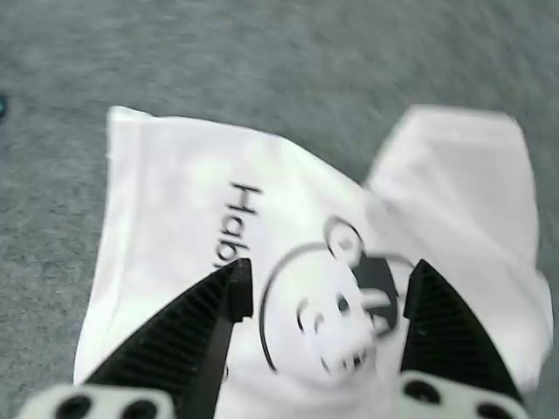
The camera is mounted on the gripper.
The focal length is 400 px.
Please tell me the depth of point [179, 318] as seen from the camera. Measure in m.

0.099m.

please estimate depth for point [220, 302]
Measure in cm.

Looks like 10.6cm.

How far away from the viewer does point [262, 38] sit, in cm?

It's roughly 24.0cm from the lens.

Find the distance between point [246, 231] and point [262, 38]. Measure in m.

About 0.117m, straight-line.

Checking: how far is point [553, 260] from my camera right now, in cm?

The camera is 27.4cm from point [553, 260].

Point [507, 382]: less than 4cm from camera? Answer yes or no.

no

